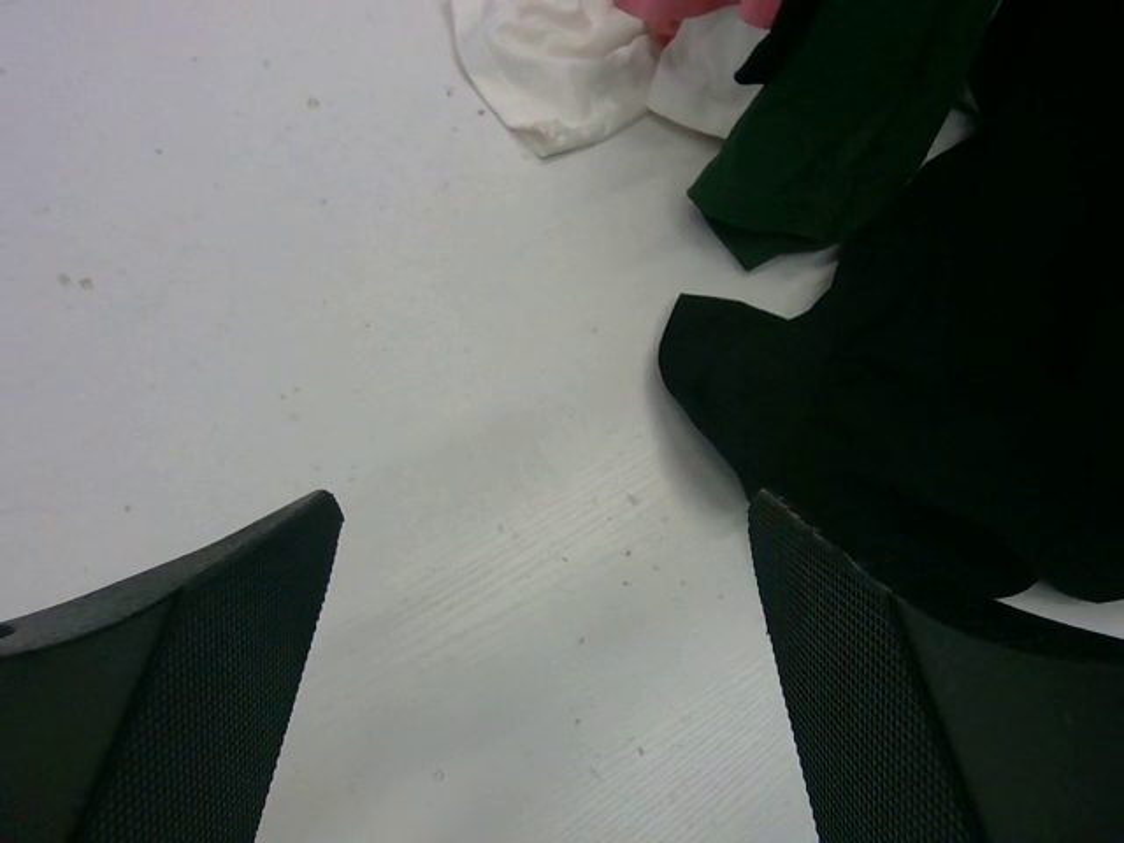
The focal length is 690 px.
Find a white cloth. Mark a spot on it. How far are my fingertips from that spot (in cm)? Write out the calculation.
Where the fingertips would meet: at (535, 540), depth ≈ 14.8 cm
White cloth: at (564, 69), depth ≈ 47.1 cm
Ahead = object depth - fingertip depth = 47.1 - 14.8 = 32.3 cm
Right of the fingertips ≈ 0.2 cm
Down from the fingertips ≈ -27.2 cm
Distance = √(ahead² + right² + down²) = √(32.3² + 0.2² + (-27.2)²) = 42.2 cm
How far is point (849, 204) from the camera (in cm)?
41.8
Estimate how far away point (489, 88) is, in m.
0.471
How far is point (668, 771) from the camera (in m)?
0.312
